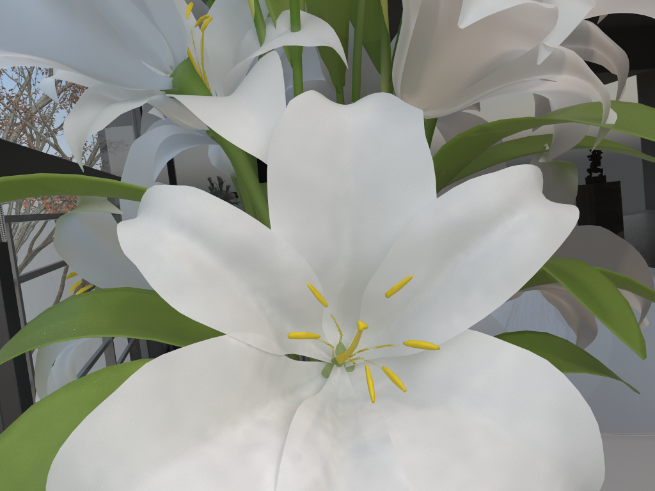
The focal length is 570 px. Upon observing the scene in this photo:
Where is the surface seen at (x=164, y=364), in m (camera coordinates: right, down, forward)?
(-0.06, 0.04, 0.20)

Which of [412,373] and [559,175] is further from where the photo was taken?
[559,175]

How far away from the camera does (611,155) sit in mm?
4133

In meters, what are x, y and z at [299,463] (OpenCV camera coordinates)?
(-0.01, 0.08, 0.20)

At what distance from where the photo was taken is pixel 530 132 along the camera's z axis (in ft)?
13.1

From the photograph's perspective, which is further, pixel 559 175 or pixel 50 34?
pixel 559 175

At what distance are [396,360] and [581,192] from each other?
426 centimetres

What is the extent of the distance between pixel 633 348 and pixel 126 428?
0.20 meters

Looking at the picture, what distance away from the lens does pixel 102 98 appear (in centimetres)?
29

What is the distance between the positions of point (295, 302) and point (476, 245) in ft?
0.26

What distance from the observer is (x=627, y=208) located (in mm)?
4186

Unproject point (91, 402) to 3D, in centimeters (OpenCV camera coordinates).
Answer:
(-10, 7, 24)

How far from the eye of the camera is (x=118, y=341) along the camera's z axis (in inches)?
96.3

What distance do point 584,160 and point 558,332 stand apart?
2.28 meters

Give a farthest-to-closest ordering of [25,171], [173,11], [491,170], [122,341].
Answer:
1. [122,341]
2. [25,171]
3. [491,170]
4. [173,11]

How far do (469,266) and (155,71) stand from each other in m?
0.21

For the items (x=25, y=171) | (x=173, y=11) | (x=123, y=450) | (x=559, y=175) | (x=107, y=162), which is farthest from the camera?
(x=107, y=162)

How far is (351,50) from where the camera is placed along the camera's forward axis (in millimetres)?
469

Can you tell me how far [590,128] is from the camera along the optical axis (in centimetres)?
409

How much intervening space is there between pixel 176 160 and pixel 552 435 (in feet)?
11.6

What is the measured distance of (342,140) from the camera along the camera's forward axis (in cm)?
24

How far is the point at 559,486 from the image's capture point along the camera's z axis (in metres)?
0.21

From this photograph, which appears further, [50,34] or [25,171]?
[25,171]
